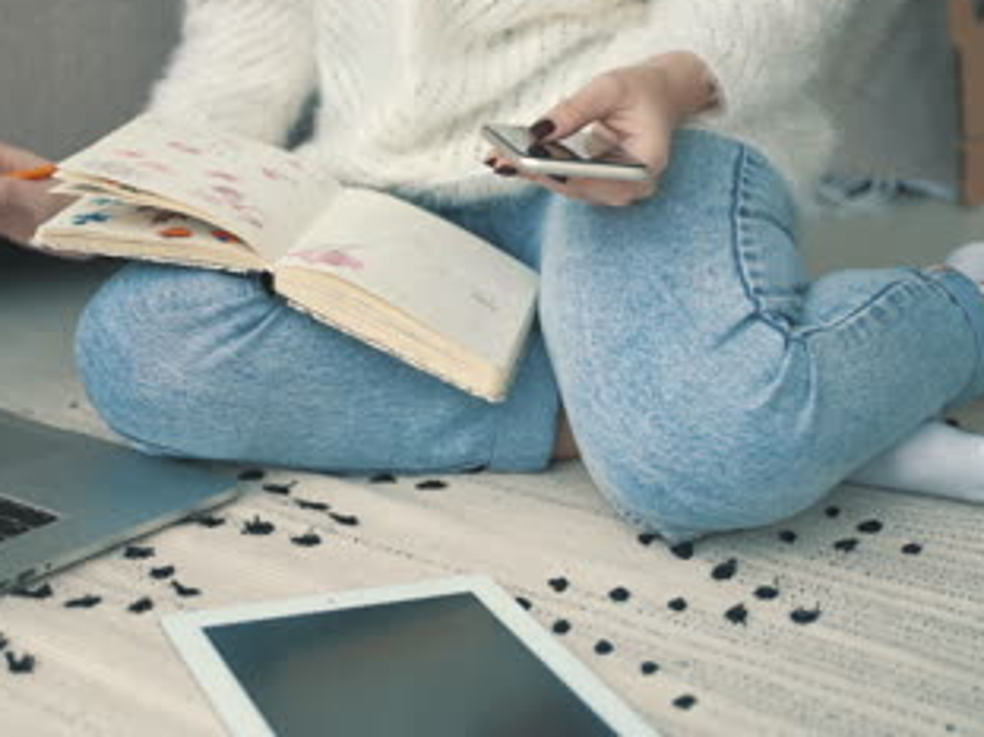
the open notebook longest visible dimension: 0.27 m
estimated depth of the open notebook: 1.34 m
